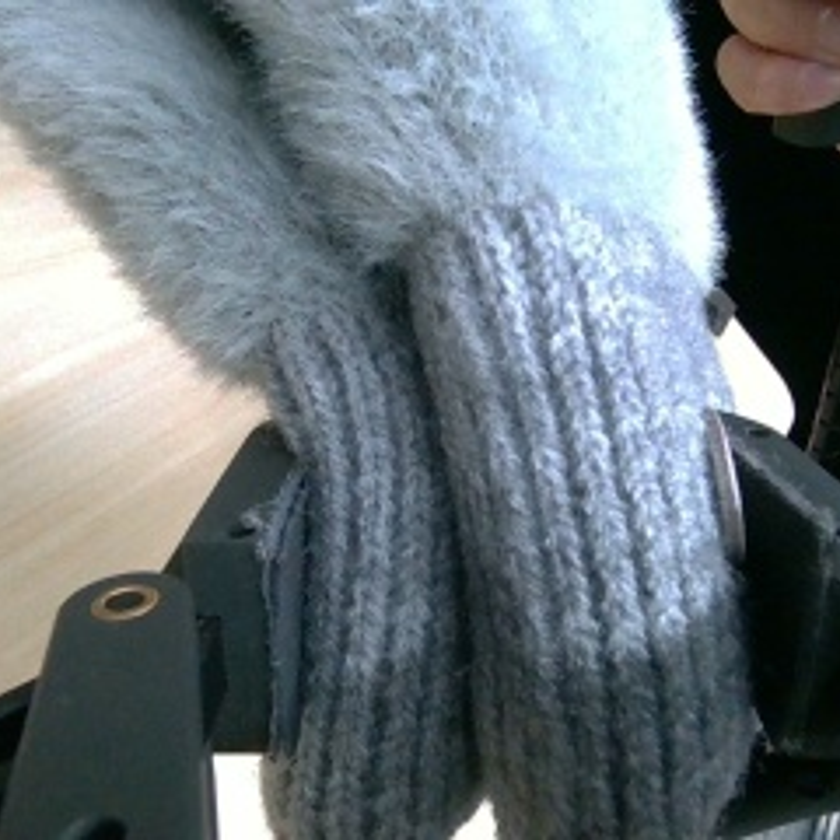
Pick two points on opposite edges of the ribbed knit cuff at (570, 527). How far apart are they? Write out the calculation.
True size ≈ 2.5 cm
Edge pixels: (462, 544), (707, 506)
Size in the image = √((707 - 462)² + (544 - 506)²) = 248 px
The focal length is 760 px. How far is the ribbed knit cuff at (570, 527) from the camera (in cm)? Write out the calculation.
Distance from the camera = focal length · true size / size in the image = 760 · 2.5 / 248 = 7.7 cm
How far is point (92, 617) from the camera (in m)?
0.06
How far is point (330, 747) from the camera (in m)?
0.08
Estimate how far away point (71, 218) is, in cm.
24.1
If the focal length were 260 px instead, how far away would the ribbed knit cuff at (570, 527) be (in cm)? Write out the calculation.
Distance from the camera = focal length · true size / size in the image = 260 · 2.5 / 248 = 2.6 cm
